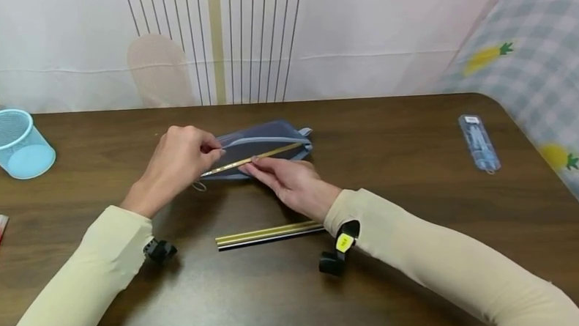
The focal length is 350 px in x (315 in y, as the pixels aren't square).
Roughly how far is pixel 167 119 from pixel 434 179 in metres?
0.472

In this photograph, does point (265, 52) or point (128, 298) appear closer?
point (128, 298)

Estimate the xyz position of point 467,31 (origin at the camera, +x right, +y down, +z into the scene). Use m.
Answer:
(0.280, -0.237, 0.617)

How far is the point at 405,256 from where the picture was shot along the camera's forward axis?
0.410m

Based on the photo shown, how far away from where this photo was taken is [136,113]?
24.87 inches

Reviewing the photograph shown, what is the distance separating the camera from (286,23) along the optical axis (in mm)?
528

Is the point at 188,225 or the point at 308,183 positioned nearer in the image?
the point at 308,183

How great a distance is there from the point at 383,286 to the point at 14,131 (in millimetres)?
592

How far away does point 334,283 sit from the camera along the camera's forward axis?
0.488 m

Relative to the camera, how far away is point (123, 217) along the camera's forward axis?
0.370 metres

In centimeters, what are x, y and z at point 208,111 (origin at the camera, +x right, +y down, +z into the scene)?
(-15.7, -11.2, 65.8)

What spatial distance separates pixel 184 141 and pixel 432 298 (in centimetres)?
37.9

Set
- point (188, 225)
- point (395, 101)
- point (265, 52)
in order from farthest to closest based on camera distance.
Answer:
point (395, 101)
point (265, 52)
point (188, 225)

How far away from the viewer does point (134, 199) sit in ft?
1.271

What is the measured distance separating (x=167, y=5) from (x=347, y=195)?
0.381 metres

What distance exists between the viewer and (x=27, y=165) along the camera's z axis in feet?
1.711

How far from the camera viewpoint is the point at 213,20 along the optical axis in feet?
1.659

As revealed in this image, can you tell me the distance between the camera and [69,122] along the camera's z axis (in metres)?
0.598

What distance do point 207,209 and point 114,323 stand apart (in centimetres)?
20.6

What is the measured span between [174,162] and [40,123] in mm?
396

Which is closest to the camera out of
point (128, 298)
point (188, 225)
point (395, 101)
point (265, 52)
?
point (128, 298)

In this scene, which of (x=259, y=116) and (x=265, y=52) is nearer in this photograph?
(x=265, y=52)

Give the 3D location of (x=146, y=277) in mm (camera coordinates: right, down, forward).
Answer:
(-192, 171, 452)
